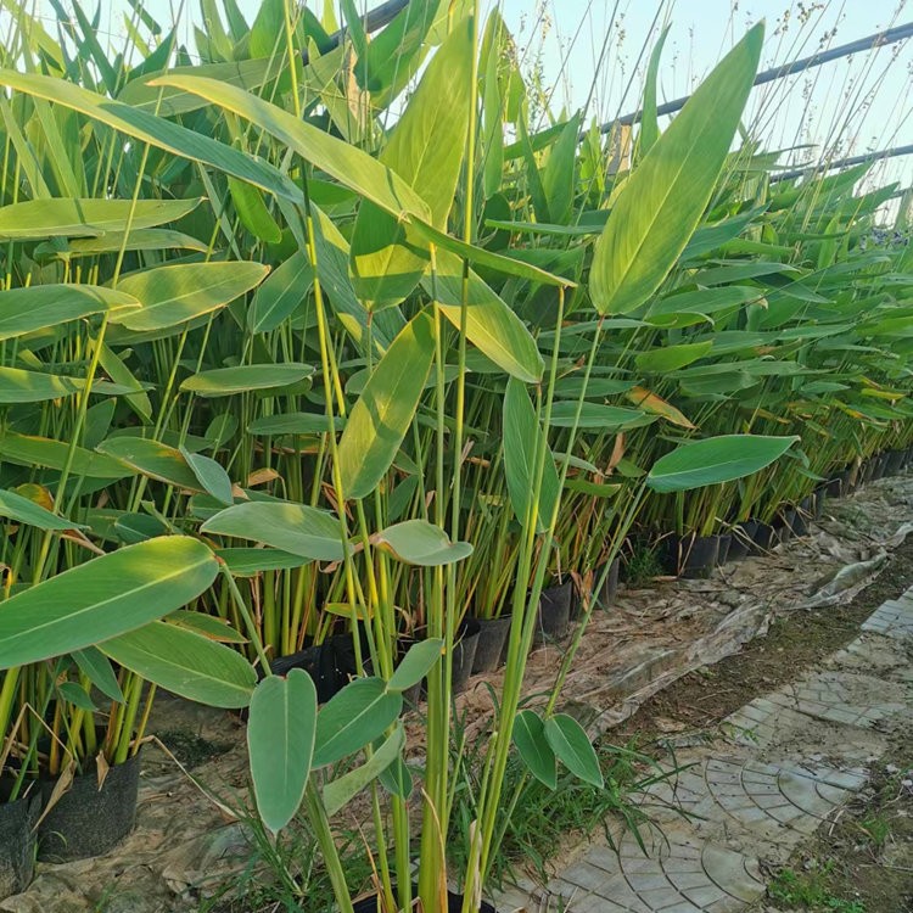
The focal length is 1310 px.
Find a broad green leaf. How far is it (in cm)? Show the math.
Pixel: (672, 186)
Opposite edges: (601, 313), (762, 23)
Span in pixels = √((762 − 601)² + (313 − 23)²) = 332 px
Physical span ≈ 48.6 cm
Distance from the camera = focal length × physical span / span in pixels = 1310 × 48.6 / 332 = 191.8 cm
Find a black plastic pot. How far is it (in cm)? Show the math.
Pixel: (89, 813)
Opposite edges: (38, 857), (139, 772)
Span in pixels = √((139 − 38)² + (857 − 772)²) = 132 px
Physical span ≈ 25.7 cm
Distance from the camera = focal length × physical span / span in pixels = 1310 × 25.7 / 132 = 255.1 cm
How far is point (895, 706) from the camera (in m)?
3.446
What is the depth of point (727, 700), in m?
3.444
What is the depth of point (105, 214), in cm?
211.8
